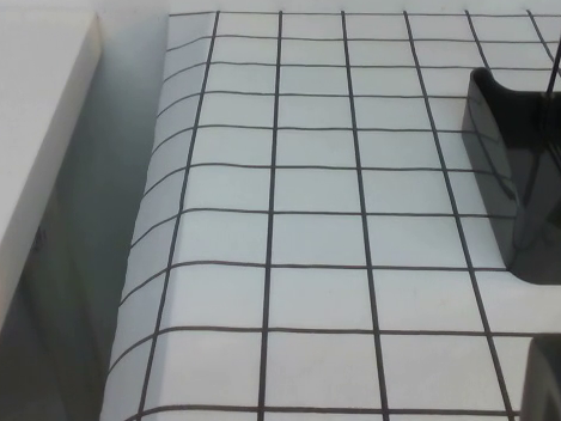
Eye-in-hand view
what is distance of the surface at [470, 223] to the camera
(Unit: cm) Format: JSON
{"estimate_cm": 38.5}
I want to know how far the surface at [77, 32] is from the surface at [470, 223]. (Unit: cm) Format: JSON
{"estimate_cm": 34.7}
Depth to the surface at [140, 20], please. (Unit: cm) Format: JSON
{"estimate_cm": 60.5}
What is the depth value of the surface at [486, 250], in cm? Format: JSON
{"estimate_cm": 36.8}
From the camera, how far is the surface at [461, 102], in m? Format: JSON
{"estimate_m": 0.485}
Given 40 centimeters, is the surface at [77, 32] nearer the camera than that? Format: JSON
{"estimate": false}
